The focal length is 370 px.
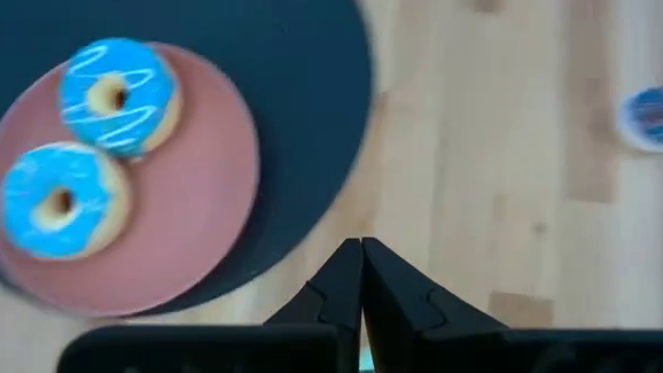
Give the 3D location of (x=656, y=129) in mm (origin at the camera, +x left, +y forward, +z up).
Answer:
(-242, 275, 43)

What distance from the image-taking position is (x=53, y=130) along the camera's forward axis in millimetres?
283

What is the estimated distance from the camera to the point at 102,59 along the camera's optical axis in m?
0.265

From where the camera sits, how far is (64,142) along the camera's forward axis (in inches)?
10.18

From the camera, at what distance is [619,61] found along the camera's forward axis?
0.307m

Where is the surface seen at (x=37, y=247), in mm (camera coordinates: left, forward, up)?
(199, 247, -41)

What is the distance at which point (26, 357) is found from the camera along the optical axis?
26.9cm

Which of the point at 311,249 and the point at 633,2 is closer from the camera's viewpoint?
the point at 311,249

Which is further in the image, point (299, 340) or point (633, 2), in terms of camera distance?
point (633, 2)

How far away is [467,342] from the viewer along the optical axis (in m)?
0.042

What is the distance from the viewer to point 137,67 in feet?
0.872

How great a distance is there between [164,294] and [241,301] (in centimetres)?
5.4

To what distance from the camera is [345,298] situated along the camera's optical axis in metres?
0.068

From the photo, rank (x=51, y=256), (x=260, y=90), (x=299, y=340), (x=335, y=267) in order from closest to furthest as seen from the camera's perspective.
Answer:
(x=299, y=340) → (x=335, y=267) → (x=51, y=256) → (x=260, y=90)

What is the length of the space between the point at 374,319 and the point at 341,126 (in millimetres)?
225

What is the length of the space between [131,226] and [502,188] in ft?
0.931

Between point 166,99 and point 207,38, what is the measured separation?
0.280ft

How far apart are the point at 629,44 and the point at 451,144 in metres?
0.177

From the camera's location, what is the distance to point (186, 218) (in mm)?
277

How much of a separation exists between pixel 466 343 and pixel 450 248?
0.810ft

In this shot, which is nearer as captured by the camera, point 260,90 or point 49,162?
point 49,162

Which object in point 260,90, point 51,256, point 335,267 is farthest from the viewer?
point 260,90

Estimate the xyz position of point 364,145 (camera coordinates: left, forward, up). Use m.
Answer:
(-0.026, 0.296, 0.033)
